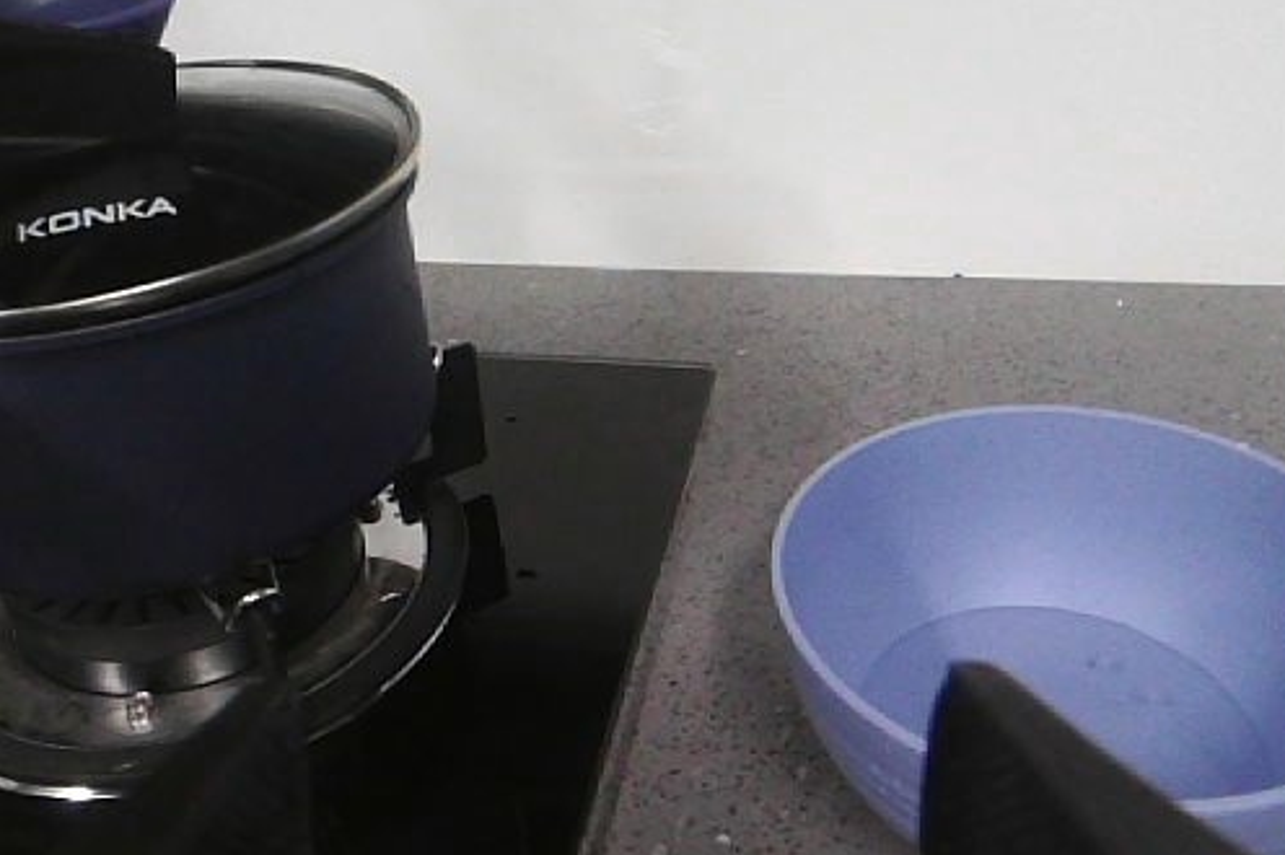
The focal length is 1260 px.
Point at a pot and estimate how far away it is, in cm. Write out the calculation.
Pixel: (120, 376)
Edges: (92, 150), (123, 595)
Apparent size = √((123 − 92)² + (595 − 150)²) = 446 px
Actual size ≈ 11.2 cm
Distance = focal length × actual size / apparent size = 1260 × 11.2 / 446 = 31.6 cm
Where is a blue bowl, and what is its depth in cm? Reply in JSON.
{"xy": [1216, 617], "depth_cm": 35.4}
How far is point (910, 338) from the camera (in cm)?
55.8
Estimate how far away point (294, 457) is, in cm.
33.0
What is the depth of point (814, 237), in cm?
60.5
